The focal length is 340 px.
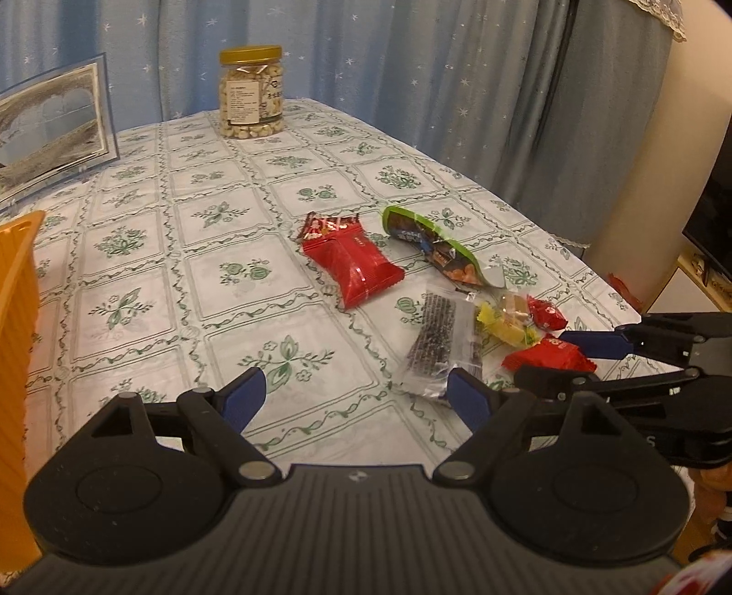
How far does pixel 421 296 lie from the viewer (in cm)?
24.5

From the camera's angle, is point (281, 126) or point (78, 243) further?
point (281, 126)

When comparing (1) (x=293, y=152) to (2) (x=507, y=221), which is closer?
(2) (x=507, y=221)

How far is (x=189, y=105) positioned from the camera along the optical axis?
1.927ft

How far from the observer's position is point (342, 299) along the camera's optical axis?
9.23 inches

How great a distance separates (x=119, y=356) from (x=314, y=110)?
1.885ft

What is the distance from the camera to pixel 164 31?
1.437 ft

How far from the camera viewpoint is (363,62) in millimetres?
763

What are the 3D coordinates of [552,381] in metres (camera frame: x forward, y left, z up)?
(0.159, -0.106, -0.050)

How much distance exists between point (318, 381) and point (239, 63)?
0.44 m

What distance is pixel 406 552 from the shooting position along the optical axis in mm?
40

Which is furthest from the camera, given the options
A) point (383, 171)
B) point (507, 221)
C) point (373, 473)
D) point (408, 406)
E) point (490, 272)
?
point (383, 171)

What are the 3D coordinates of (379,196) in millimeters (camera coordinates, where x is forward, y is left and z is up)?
(349, -24, 98)

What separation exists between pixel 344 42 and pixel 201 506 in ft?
3.06

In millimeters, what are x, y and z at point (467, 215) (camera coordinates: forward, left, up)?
(342, -116, 78)

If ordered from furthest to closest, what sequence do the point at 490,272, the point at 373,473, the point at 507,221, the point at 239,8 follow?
the point at 239,8
the point at 507,221
the point at 490,272
the point at 373,473

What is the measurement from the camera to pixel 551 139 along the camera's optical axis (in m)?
1.00

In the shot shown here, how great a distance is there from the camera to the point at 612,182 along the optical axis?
94.1cm

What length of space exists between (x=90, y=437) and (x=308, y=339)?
15.0 centimetres

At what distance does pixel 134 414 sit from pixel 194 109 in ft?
2.43

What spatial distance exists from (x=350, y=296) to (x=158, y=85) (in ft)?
2.09

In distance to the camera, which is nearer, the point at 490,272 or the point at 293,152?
the point at 490,272

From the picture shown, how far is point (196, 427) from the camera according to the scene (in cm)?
7.3
